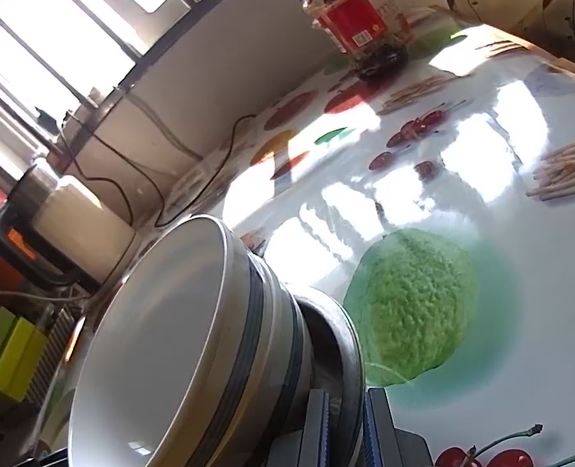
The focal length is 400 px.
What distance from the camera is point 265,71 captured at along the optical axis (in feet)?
2.108

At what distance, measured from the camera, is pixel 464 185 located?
201 millimetres

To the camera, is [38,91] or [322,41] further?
[38,91]

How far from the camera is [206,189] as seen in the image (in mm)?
551

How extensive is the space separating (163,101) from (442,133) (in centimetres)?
56.9

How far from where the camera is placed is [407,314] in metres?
0.171

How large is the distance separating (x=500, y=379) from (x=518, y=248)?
60 mm

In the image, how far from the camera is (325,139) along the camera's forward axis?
0.379 metres

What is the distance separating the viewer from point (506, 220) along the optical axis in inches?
6.52

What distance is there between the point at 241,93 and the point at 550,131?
0.566 metres

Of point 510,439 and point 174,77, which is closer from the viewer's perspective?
point 510,439

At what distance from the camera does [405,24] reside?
0.448m

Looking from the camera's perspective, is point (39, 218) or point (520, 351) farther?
point (39, 218)

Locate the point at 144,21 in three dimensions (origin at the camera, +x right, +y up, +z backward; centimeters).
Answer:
(-28.3, 41.6, -66.3)

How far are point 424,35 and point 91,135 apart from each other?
0.619m

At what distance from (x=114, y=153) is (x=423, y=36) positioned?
59.5 centimetres

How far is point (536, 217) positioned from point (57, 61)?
0.823 m

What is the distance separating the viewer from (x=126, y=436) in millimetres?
143

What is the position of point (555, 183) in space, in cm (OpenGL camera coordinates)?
(12.4, 2.8, -15.7)

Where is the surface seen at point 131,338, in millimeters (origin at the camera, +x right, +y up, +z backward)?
(-74, -46, -172)

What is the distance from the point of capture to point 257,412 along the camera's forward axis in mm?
98

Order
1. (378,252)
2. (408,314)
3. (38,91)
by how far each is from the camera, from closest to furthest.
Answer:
(408,314)
(378,252)
(38,91)

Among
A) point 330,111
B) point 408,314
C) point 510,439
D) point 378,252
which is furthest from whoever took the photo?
point 330,111
